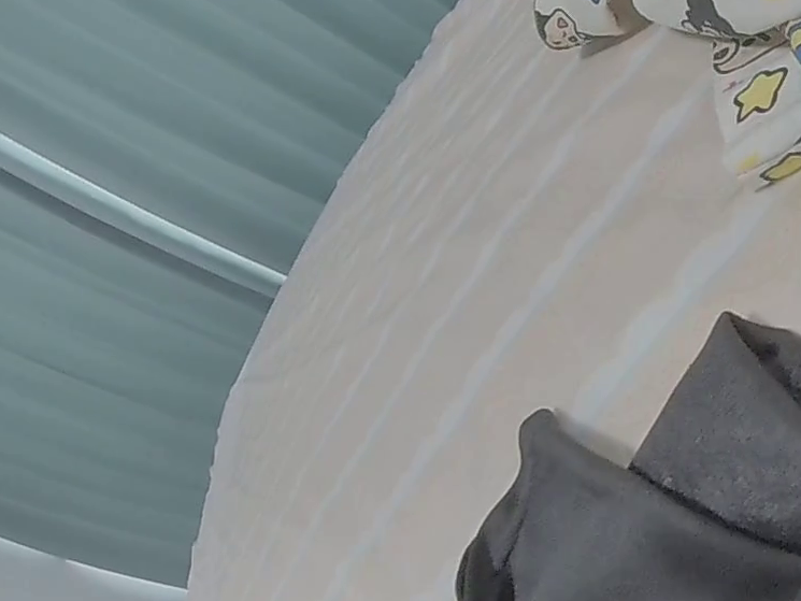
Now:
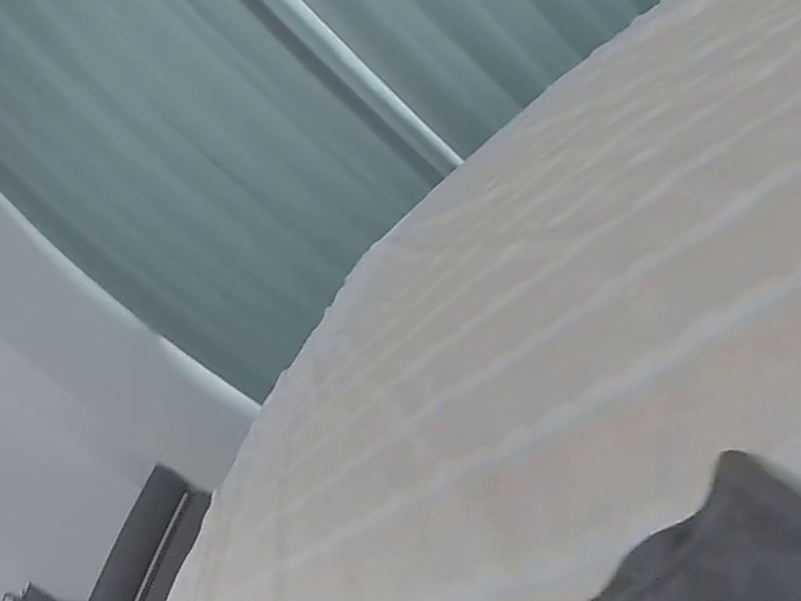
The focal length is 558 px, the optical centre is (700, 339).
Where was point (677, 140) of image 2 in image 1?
[440, 207]
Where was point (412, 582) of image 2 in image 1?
out of view
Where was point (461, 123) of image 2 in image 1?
[275, 242]
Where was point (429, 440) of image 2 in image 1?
[325, 547]
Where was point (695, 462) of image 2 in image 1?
[495, 480]
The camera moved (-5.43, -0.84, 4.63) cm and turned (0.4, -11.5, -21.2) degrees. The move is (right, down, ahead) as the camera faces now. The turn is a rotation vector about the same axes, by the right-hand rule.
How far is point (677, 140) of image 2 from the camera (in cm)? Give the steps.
In image 1: (440, 207)
Lens distortion: too large to triangulate
Depth by eye: about 39.0 cm
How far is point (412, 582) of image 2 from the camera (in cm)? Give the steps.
In image 1: out of view, so can't triangulate
Depth by eye: about 24.8 cm
